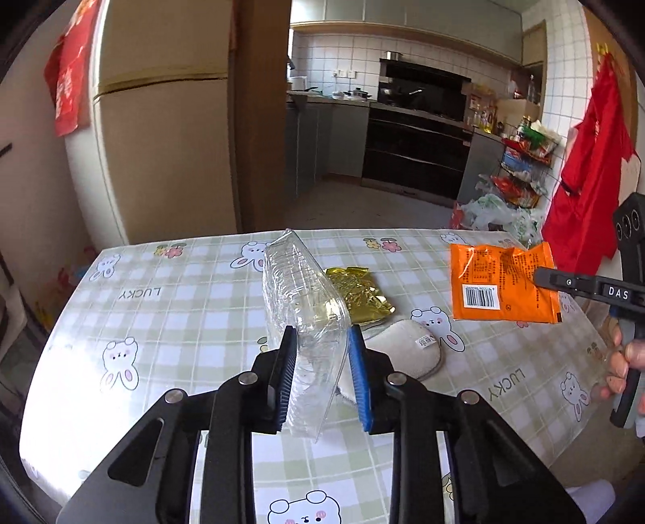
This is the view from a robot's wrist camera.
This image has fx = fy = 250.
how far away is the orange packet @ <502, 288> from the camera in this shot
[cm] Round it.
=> 18
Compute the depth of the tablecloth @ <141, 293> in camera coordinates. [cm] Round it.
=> 36
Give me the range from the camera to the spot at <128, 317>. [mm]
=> 312
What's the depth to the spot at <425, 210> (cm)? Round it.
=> 190
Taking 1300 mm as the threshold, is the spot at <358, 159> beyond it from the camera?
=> yes
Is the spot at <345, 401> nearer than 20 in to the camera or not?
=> yes
